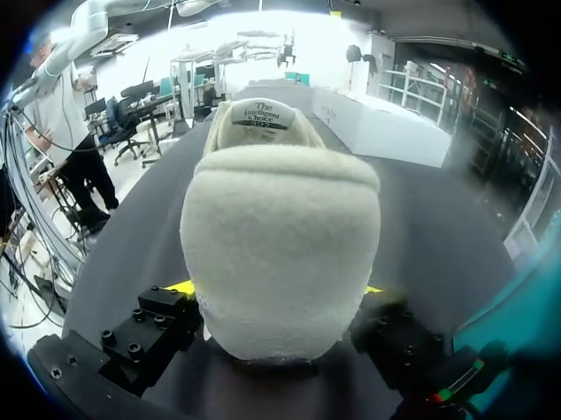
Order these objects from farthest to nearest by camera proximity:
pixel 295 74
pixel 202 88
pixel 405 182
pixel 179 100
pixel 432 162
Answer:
pixel 202 88 > pixel 295 74 > pixel 179 100 > pixel 432 162 > pixel 405 182

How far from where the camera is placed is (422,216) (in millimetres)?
208

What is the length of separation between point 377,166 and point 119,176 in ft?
8.646

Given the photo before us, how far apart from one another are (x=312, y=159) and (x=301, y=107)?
73.8 cm

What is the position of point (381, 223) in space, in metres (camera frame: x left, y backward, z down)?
(-0.118, -0.196, 0.015)

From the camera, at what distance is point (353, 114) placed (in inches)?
12.46

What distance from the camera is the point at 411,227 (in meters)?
0.191

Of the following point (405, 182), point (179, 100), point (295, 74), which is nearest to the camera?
point (405, 182)

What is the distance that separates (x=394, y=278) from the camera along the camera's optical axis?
0.467ft

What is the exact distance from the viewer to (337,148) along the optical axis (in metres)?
0.348

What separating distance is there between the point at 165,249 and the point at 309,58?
4829 mm

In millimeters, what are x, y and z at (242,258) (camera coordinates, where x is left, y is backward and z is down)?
(10, -47, 13)

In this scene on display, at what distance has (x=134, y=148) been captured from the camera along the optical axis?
2282mm

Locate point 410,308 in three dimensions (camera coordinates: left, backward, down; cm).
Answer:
(-11.4, -11.8, 8.5)

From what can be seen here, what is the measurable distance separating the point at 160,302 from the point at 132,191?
0.265 metres

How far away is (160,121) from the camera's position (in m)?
3.546

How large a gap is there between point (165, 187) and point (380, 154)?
1.295ft

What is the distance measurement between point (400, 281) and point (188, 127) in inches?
81.13

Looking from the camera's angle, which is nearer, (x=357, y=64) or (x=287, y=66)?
(x=287, y=66)

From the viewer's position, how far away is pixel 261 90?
1160 mm

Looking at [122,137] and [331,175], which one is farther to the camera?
[122,137]

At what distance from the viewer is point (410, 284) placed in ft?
0.444

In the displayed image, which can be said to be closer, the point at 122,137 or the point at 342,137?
the point at 342,137
